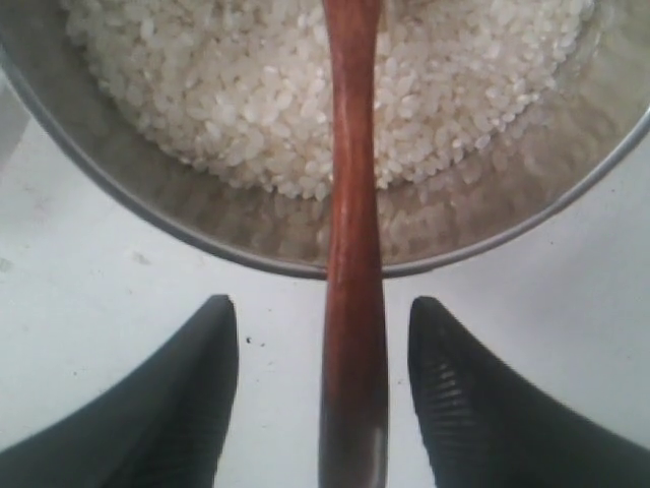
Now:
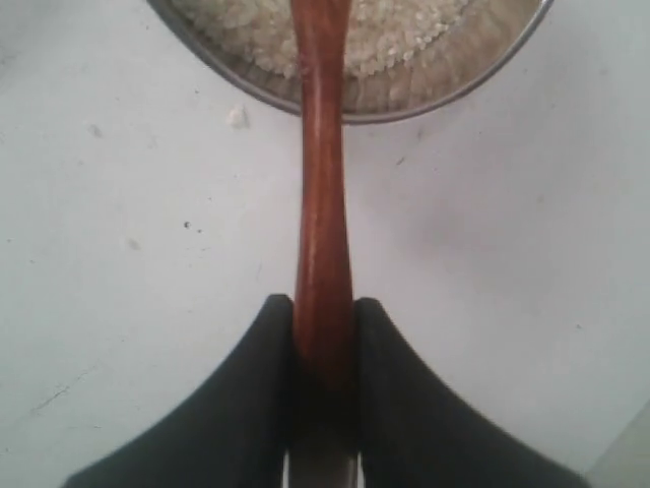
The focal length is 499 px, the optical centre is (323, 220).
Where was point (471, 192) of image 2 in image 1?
[610, 257]
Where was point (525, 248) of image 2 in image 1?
out of view
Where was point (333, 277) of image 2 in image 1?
moved
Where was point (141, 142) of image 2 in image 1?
[186, 262]
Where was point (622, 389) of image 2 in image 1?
out of view
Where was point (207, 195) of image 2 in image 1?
[266, 306]
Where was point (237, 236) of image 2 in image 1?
[306, 345]
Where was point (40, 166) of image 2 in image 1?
[87, 301]
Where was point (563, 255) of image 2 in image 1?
out of view
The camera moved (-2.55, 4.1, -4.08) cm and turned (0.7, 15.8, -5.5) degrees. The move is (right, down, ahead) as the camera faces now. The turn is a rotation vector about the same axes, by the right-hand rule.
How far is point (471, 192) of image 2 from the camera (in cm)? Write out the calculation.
Same point in image 1: (610, 257)
Lens distortion: small
Corrected for the turn = (610, 257) rotated by (-0.7, -15.8, 5.5) degrees = (444, 277)
Disparity in y = 277 − 192 = 85 px
Pixels from centre = 277 − 220 = 57 px
Depth = (focal length × move down − pixels from centre × move ahead) ÷ disparity = (499 × 4.1 − 57 × (-4.08)) ÷ 85 = (2045.9 − (-232.56)) ÷ 85 = 2278.46 ÷ 85 = 26.8 cm
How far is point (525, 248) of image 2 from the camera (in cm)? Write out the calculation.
Same point in image 1: out of view, so can't triangulate
Depth by eye ≈ 29.6 cm
